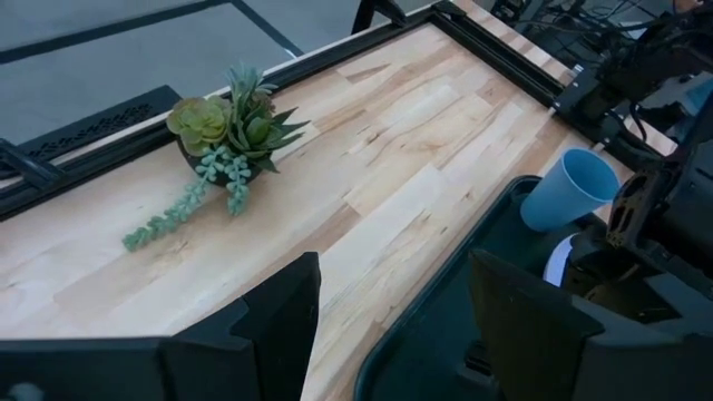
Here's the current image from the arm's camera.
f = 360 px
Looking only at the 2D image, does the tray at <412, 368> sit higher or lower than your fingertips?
Lower.
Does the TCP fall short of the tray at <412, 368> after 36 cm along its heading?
No.
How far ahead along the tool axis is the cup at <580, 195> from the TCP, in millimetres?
Approximately 308 mm.
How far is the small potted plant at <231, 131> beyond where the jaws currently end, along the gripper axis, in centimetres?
Approximately 26.7 cm.
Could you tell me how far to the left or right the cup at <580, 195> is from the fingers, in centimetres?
25.2 cm to the right.
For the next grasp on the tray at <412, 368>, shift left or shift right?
Right.
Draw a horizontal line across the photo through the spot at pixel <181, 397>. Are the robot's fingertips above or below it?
Above.
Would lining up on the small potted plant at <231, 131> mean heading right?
No.
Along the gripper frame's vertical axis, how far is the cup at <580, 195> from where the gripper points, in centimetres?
8.0 cm down.
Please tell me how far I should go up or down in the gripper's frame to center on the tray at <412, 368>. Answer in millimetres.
227 mm down.
